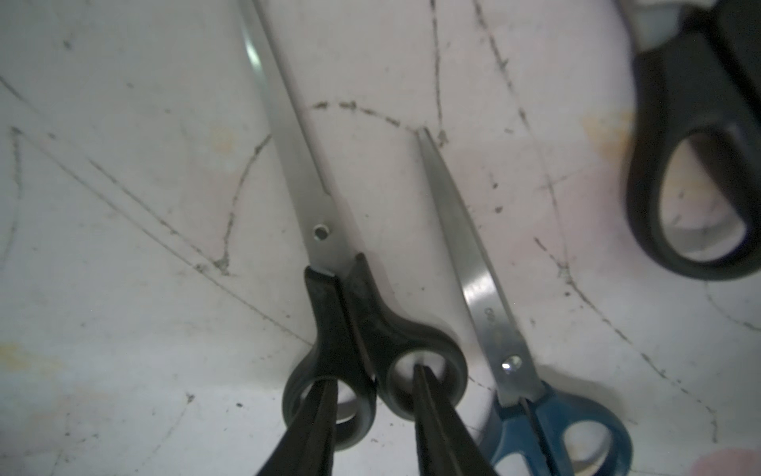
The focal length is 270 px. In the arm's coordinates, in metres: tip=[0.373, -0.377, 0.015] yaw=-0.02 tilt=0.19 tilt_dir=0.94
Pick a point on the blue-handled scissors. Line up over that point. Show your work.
Blue-handled scissors: at (535, 412)
Spot straight below the gripper: (376, 382)
Gap right in the picture ~ 0.056 m
Gap up in the picture ~ -0.010 m
Picture right, in the arm's axes = (cos(yaw), sin(yaw)) = (cos(-0.02), sin(-0.02)) = (1.000, -0.020)
Picture up, in the arm's axes = (-sin(yaw), cos(yaw)) = (0.020, 1.000)
Move = gap right * picture right + gap up * picture up = 0.056 * (1.000, -0.020) + (-0.010) * (0.020, 1.000) = (0.056, -0.011) m
New position = tip + move = (0.373, -0.377) + (0.056, -0.011) = (0.429, -0.388) m
Length of the move = sqrt(0.056**2 + (-0.011)**2) = 0.057 m
Already lined up (within 0.02 m)? 0.057 >= 0.02, so no
